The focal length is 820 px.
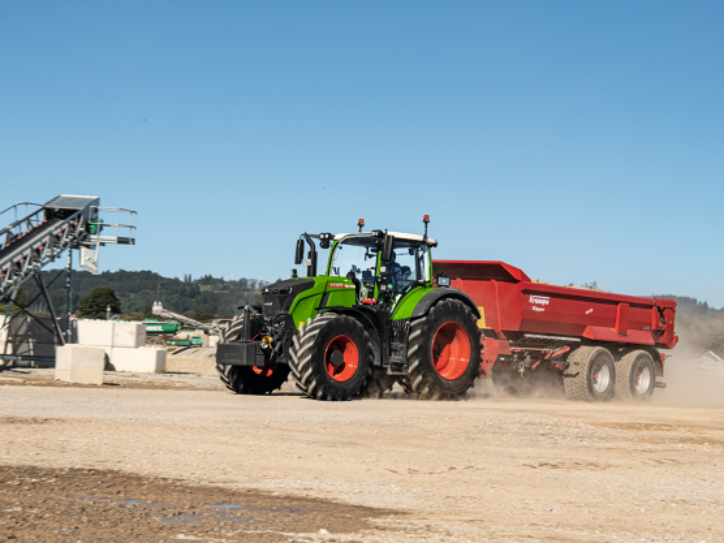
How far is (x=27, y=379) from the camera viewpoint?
63.3 ft

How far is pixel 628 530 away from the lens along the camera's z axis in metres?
5.23

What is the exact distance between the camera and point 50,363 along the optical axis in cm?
2625

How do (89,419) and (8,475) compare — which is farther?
(89,419)

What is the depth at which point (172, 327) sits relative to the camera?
64258 mm

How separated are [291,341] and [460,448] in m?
5.36

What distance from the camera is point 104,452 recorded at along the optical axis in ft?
24.2

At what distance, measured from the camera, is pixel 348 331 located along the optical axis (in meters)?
13.3

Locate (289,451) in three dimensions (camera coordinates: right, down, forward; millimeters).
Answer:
(-697, 1736, 7923)

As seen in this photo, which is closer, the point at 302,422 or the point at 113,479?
the point at 113,479

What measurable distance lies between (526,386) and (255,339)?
690 cm

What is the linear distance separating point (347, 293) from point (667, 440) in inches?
238

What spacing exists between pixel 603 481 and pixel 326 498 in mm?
2633

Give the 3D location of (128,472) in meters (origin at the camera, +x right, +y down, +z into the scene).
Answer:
(-1.85, 1.59, 6.53)

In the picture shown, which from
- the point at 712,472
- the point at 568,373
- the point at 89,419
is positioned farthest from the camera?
the point at 568,373

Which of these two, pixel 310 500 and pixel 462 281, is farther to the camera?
pixel 462 281

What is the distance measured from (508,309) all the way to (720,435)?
5.87 meters

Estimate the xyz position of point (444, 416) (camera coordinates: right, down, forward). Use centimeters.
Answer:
(117, 204, 1153)

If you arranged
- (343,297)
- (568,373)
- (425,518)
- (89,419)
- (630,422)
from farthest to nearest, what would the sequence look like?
(568,373) → (343,297) → (630,422) → (89,419) → (425,518)

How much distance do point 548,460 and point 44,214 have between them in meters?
22.3

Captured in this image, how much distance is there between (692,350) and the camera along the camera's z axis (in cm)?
2819

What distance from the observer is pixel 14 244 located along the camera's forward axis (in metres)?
24.9

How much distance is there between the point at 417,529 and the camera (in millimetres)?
5050
